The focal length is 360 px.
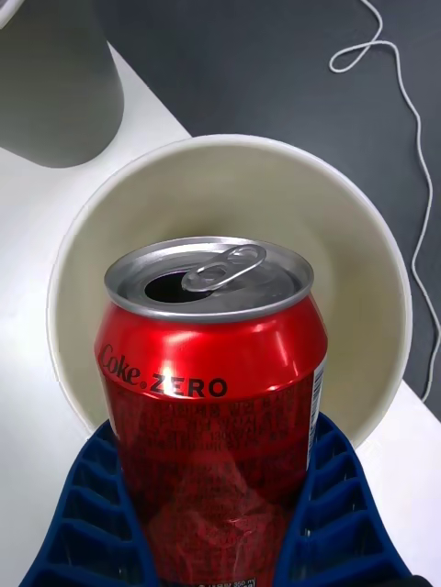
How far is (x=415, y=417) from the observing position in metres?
0.449

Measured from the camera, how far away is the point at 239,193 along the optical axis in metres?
0.275

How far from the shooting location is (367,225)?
208mm

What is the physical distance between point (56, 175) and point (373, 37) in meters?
1.284

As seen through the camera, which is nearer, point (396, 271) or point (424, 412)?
point (396, 271)

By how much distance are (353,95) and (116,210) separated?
1277 mm

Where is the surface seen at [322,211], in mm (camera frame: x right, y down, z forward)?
(69, -56, 236)

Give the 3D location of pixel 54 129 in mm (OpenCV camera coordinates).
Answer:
(-159, -164, 351)

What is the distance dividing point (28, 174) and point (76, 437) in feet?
1.122

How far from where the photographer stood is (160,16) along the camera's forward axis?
1.199 metres

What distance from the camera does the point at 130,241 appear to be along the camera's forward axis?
28.0cm

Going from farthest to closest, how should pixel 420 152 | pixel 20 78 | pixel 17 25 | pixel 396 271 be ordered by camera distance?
pixel 420 152, pixel 20 78, pixel 17 25, pixel 396 271

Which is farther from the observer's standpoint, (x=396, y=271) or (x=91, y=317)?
(x=91, y=317)

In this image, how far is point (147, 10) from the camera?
1199 mm

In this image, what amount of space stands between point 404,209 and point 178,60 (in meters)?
0.909

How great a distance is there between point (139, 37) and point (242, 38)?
34.6 cm

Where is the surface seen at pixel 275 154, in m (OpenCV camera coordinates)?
(0.034, -0.082, 0.207)

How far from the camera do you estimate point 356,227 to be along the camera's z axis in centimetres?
21.8

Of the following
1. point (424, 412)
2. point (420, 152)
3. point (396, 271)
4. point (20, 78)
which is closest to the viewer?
point (396, 271)

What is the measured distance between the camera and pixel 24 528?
0.452 metres

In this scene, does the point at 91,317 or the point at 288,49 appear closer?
the point at 91,317

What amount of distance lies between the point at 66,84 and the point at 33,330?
0.292 meters

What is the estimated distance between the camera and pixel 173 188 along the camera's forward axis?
252mm
